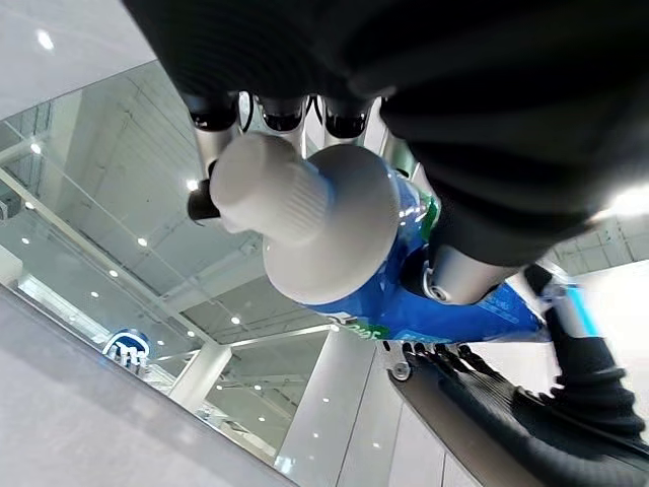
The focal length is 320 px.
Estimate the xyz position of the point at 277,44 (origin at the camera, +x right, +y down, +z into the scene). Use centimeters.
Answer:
(-1.0, -4.3, 6.2)

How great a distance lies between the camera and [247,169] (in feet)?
0.249

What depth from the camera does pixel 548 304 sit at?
7.71 inches

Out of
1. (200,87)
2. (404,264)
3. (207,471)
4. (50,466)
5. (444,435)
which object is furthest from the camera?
(207,471)

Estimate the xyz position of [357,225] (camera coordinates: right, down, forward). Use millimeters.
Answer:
(8, -11, 91)

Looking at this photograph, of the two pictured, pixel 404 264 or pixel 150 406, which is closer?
pixel 404 264

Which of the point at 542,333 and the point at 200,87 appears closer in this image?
the point at 200,87

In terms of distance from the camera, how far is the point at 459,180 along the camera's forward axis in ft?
0.203

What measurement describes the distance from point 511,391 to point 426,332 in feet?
0.328

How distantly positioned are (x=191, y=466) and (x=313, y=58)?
472mm

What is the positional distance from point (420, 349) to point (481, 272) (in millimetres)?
134

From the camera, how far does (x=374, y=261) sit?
0.300 feet

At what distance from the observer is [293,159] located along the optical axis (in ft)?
0.255

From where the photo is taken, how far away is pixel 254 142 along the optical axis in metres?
0.079

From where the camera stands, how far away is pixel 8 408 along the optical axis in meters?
0.295

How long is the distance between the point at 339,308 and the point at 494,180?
59 millimetres

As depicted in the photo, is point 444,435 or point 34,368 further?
point 34,368

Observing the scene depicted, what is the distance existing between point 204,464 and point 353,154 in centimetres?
45.5

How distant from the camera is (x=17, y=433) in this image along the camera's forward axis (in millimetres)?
294

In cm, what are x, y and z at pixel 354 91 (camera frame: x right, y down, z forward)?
(0.6, -3.7, 6.9)

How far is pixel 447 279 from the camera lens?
0.093 metres

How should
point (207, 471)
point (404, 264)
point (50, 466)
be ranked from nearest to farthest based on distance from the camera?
point (404, 264) < point (50, 466) < point (207, 471)

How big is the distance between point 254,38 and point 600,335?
220 mm
